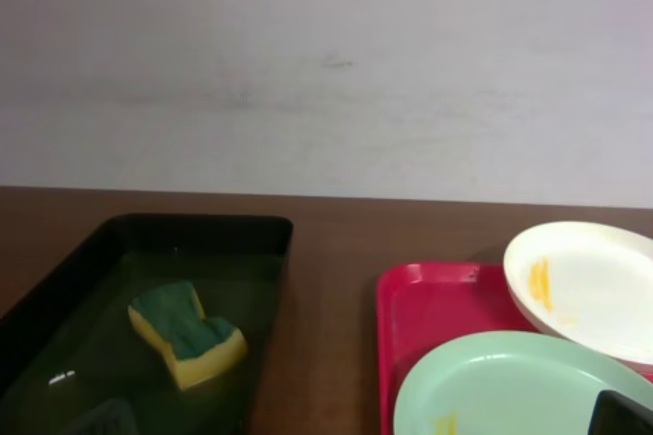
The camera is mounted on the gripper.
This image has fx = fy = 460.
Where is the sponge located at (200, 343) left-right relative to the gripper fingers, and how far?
left 11.8 centimeters
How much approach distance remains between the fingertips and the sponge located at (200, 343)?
19.6 centimeters
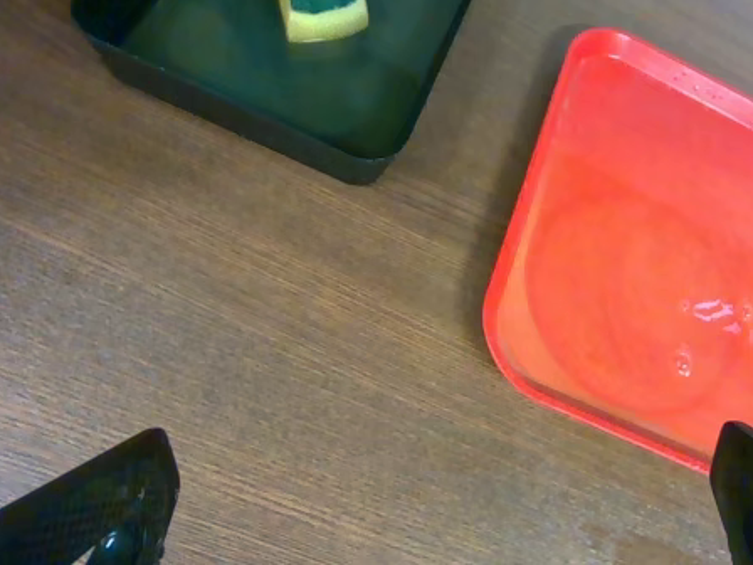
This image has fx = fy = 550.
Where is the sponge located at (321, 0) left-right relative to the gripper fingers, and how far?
left 7.9 centimeters
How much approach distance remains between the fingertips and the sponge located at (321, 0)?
30.6 centimeters
